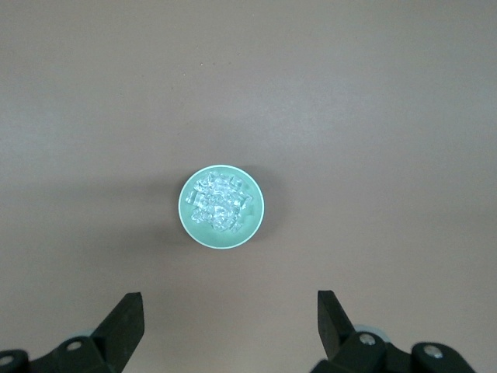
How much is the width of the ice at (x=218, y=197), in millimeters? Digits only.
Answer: 90
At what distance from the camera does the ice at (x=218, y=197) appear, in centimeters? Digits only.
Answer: 49.4
